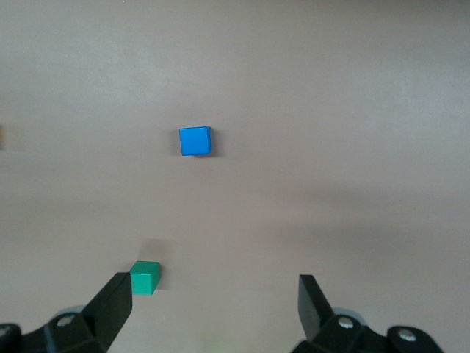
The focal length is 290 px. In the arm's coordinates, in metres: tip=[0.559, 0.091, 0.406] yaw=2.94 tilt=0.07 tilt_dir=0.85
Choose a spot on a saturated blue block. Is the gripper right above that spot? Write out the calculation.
Saturated blue block: pixel (194, 139)
Where the gripper would land: (236, 171)
Offset right in the image: about -0.071 m
Offset up in the image: about 0.067 m
Image right, in the arm's axes = (cos(yaw), sin(yaw)) = (cos(2.94), sin(2.94)) = (-0.980, 0.200)
Image up, in the arm's axes = (-sin(yaw), cos(yaw)) = (-0.200, -0.980)
Move = offset right * image right + offset up * image up = -0.071 * (-0.980, 0.200) + 0.067 * (-0.200, -0.980) = (0.056, -0.080) m
Goal = tip + move = (0.559, 0.091) + (0.056, -0.080) = (0.615, 0.011) m
Distance to move = sqrt(0.056^2 + (-0.080)^2) = 0.098 m
Lined up (within 0.02 m)? 0.098 >= 0.02, so no
